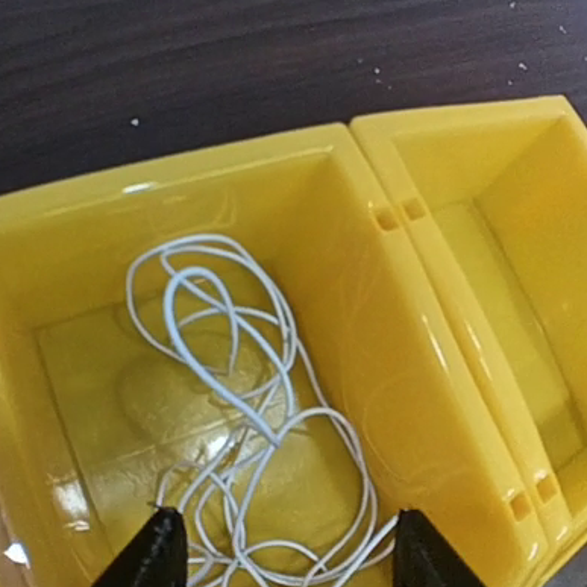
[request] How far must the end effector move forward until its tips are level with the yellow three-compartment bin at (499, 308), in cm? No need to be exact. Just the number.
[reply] 14
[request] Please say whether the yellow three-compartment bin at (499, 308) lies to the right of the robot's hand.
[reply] Yep.
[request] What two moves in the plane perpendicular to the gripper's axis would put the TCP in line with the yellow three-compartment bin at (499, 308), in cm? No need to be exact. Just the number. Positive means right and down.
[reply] (10, 3)
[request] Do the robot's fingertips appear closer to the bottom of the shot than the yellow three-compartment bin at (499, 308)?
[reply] Yep.
